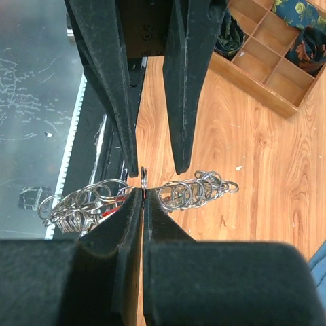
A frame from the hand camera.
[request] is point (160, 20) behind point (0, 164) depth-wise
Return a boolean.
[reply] false
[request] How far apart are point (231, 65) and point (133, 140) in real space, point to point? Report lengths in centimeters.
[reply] 48.7 cm
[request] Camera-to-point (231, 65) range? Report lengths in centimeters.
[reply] 55.2 cm
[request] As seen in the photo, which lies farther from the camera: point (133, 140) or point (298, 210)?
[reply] point (298, 210)
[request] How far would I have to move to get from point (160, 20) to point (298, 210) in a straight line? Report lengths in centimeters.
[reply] 53.4 cm
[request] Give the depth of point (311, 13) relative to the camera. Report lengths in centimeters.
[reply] 58.0 cm
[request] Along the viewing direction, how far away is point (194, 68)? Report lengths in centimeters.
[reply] 12.1 cm
